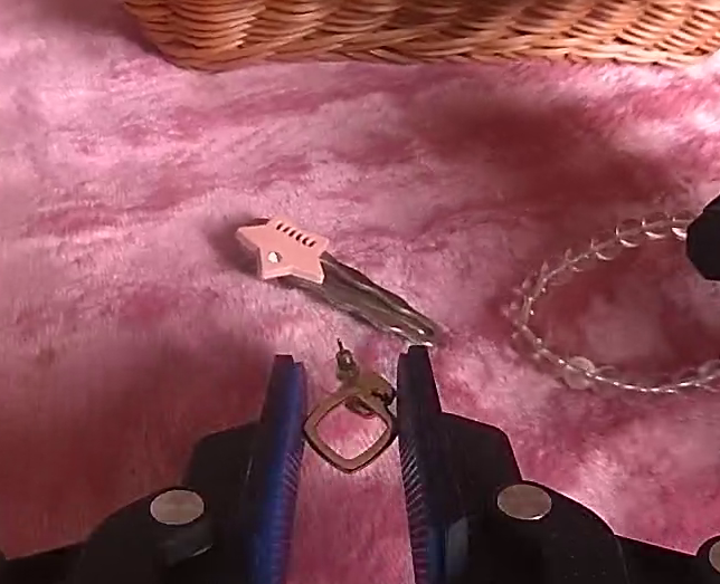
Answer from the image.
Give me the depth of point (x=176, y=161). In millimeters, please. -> 192 millimeters
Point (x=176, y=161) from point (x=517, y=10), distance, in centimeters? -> 12.6 centimeters
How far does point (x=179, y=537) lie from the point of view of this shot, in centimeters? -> 7.8 centimeters
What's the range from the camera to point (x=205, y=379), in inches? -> 6.0 inches
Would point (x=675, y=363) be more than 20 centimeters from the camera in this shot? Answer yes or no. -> No
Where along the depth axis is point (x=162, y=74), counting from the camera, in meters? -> 0.216 meters
